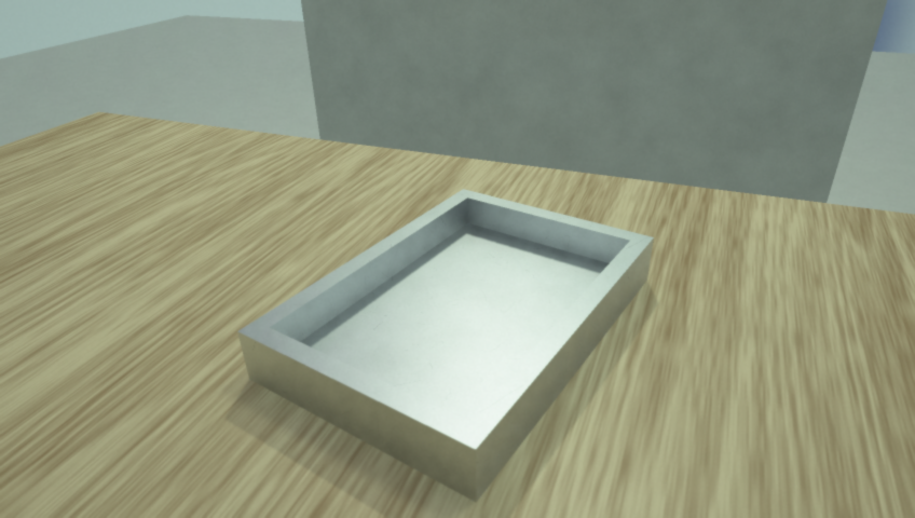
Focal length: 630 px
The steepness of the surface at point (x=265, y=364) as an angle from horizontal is 90°.
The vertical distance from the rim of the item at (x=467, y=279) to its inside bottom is 1.4cm.
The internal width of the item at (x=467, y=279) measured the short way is 8.6cm.
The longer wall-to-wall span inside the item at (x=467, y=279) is 13.1cm.
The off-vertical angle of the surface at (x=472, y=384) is 90°.
